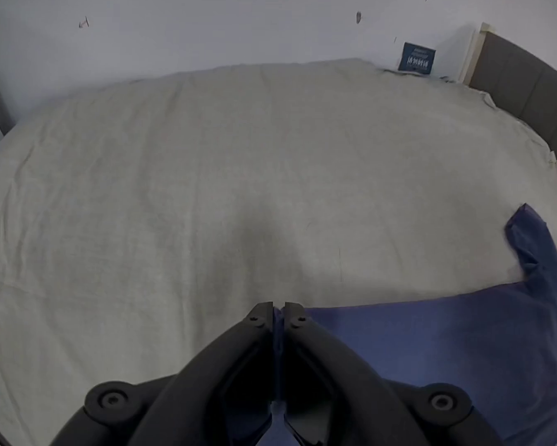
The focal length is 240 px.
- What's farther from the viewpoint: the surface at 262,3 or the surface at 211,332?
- the surface at 262,3
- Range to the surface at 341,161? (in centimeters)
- 33.1 cm
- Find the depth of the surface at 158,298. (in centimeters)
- 20.9 cm
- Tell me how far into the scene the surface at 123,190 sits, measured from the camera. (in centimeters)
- 28.5 cm
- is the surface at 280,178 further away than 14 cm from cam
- yep
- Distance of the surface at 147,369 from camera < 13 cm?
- nope
